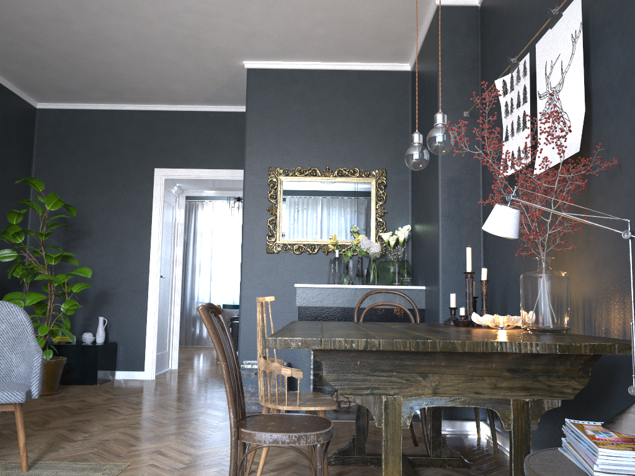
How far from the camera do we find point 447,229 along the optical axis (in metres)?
3.74

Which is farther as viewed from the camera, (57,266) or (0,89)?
(57,266)

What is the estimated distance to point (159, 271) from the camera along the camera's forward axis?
5.95 m

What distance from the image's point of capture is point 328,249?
15.7 ft

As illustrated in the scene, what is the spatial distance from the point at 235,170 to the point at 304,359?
2.63 meters

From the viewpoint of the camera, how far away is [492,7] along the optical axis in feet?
11.8

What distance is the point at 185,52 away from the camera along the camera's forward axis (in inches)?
190

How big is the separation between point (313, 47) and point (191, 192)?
2949 mm

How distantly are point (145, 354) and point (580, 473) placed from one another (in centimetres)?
522

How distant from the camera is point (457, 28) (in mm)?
3887

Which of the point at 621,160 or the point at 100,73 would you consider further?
the point at 100,73

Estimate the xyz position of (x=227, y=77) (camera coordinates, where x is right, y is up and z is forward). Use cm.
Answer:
(-88, 165, 534)

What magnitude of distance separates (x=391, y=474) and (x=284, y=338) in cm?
55

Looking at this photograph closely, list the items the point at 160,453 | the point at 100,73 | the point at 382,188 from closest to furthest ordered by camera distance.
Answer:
the point at 160,453 < the point at 382,188 < the point at 100,73

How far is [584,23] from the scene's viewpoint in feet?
7.66

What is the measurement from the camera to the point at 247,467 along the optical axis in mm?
2617

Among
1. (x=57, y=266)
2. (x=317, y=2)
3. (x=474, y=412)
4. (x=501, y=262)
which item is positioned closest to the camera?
(x=501, y=262)

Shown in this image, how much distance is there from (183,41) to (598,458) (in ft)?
14.6

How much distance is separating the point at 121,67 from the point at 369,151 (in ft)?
8.07

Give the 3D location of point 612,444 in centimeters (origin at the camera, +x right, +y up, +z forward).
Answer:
(64, -43, 120)

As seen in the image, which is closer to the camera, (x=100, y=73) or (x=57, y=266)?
(x=100, y=73)

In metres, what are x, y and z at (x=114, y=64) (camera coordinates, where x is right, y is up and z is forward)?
(-1.88, 1.69, 5.10)

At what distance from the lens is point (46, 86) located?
18.5ft
